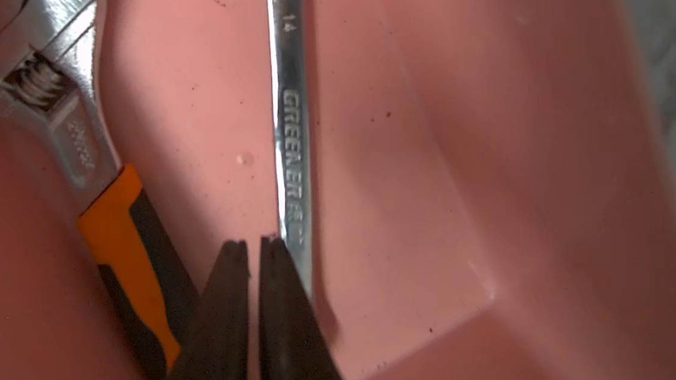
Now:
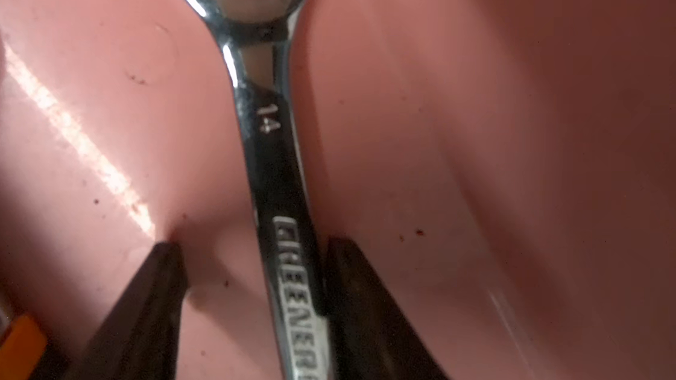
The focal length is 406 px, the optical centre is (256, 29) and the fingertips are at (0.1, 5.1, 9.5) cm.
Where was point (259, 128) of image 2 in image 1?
[282, 29]
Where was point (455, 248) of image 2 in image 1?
[409, 125]
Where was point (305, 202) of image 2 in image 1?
[304, 82]
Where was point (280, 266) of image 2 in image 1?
[285, 126]
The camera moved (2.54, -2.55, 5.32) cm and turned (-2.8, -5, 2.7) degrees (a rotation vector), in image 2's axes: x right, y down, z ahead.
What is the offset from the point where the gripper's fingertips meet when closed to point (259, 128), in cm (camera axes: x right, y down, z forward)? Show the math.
In image 1: (282, 29)
Lens distortion: small
With the camera's turn undone = (282, 29) rotated by (2.8, 5, -2.7) degrees = (317, 7)
Shift in y = 7 - 128 = -121 px
Pixels from centre = 7 - 29 = -22 px
Depth = (focal length * move down - pixels from centre * move ahead) / shift = (406 * (-2.55) - (-22) * 5.32) / (-121) = (-1035.3 - (-117.04)) / (-121) = -918.26 / (-121) = 7.6 cm
Right of the camera: about 0.1 cm
Down from the camera: about 1.7 cm
From the fingertips = (right, down, depth) - fingertips = (0.1, 1.7, 7.6) - (0.1, 5.1, 9.5) = (0.0, -3.4, -1.9) cm
If I closed now, would that point be between the fingertips? no
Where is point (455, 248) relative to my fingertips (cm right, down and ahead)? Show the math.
In image 1: (409, 125)
Lens distortion: small
With the camera's turn undone = (409, 125) rotated by (2.8, 5, -2.7) degrees = (453, 99)
Shift in y = 99 - 248 = -149 px
Pixels from centre = 99 - 29 = 70 px
Depth = (focal length * move down - pixels from centre * move ahead) / shift = (406 * (-2.55) - 70 * 5.32) / (-149) = (-1035.3 - 372.4) / (-149) = -1407.7 / (-149) = 9.4 cm
Right of the camera: about 4.7 cm
Down from the camera: about 4.8 cm
From the fingertips = (right, down, depth) - fingertips = (4.7, 4.8, 9.4) - (0.1, 5.1, 9.5) = (4.6, -0.3, -0.1) cm
If I closed now, would that point be between the fingertips? maybe
